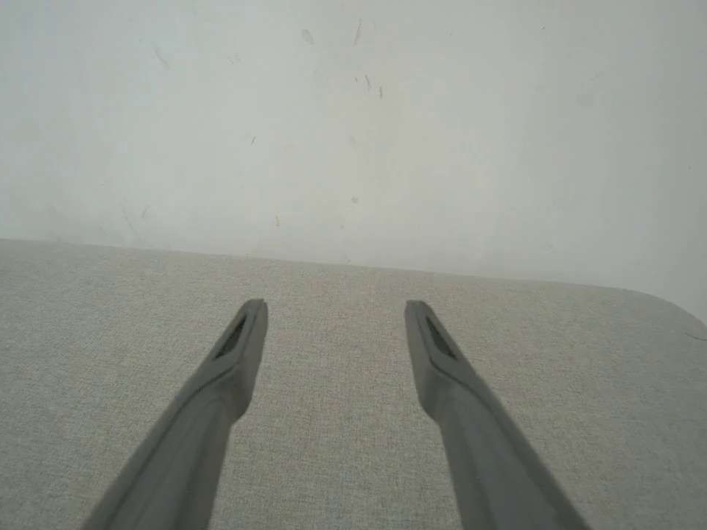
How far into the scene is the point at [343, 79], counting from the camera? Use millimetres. 476 millimetres
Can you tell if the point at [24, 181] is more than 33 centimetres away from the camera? yes
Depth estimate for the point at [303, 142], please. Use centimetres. 52.2 centimetres
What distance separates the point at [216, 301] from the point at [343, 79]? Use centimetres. 32.7 centimetres
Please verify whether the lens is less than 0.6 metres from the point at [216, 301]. yes
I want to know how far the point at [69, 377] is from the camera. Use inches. 10.5 inches
